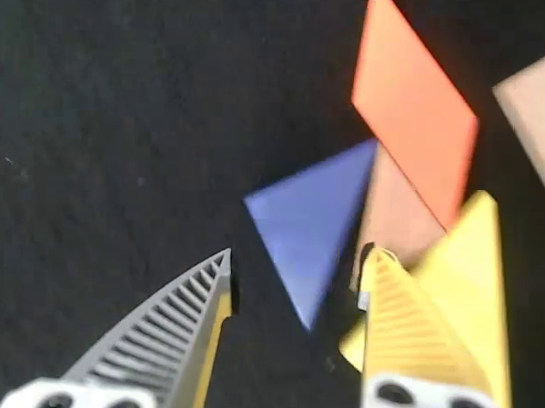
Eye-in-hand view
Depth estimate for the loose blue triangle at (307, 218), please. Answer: 130 mm from the camera.
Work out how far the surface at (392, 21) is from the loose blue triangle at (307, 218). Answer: Somewhere around 65 mm.
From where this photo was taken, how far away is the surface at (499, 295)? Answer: I'd say 127 mm.
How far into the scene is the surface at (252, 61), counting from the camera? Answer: Looks like 135 mm.
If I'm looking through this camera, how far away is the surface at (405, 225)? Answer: 133 mm, roughly.
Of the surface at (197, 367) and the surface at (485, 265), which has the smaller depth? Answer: I'd say the surface at (197, 367).
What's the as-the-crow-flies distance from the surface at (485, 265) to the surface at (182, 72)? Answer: My estimate is 114 mm.
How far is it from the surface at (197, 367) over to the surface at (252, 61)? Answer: Roughly 94 mm in a straight line.
